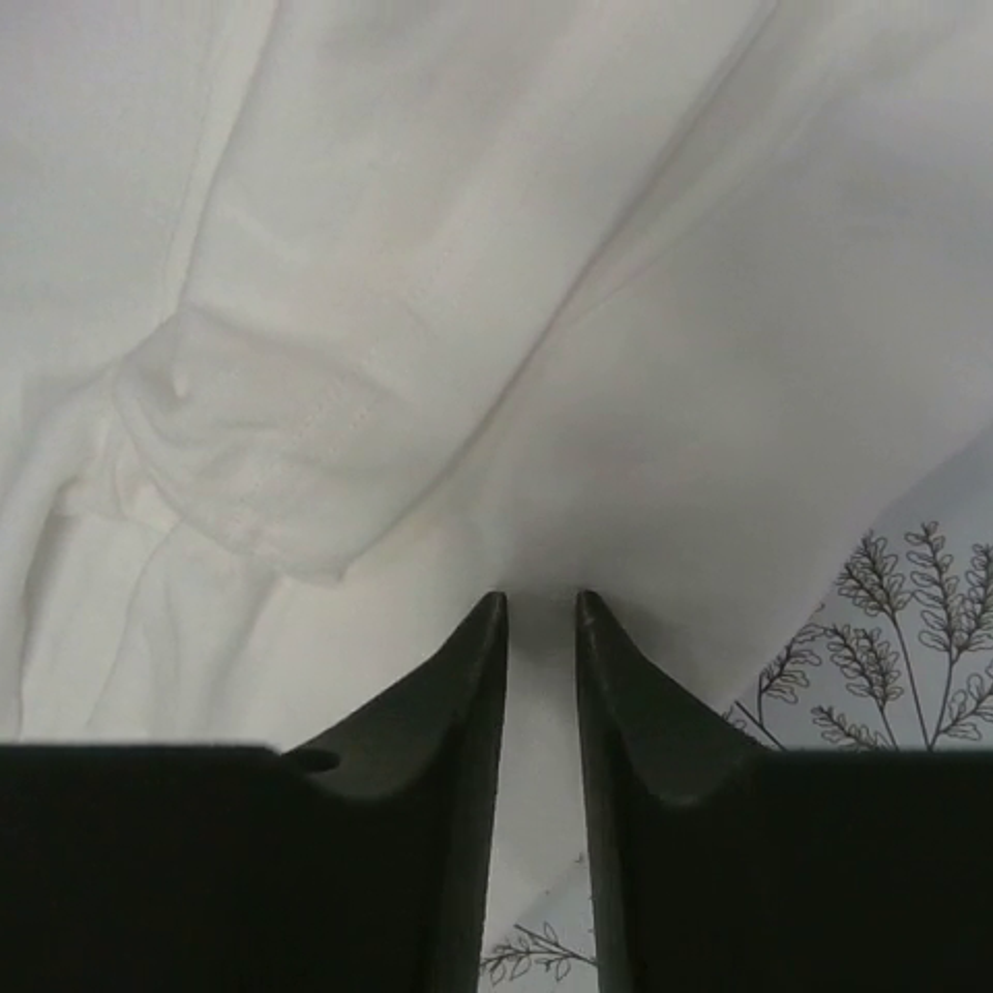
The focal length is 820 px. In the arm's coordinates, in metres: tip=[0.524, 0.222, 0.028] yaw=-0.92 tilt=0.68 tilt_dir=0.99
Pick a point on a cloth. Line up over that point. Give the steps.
Cloth: pixel (505, 269)
Where the gripper would land: (545, 602)
Error right in the image: about -0.005 m
Error up in the image: about 0.060 m
Image right, in the arm's axes = (cos(yaw), sin(yaw)) = (cos(-0.92), sin(-0.92)) = (0.606, -0.796)
Image up, in the arm's axes = (-sin(yaw), cos(yaw)) = (0.796, 0.606)
Move = error right * image right + error up * image up = -0.005 * (0.606, -0.796) + 0.060 * (0.796, 0.606) = (0.045, 0.040) m
New position = tip + move = (0.524, 0.222) + (0.045, 0.040) = (0.569, 0.262) m
Distance to move = sqrt(0.045^2 + 0.040^2) = 0.060 m
Lined up already (within 0.02 m)? 0.060 >= 0.02, so no
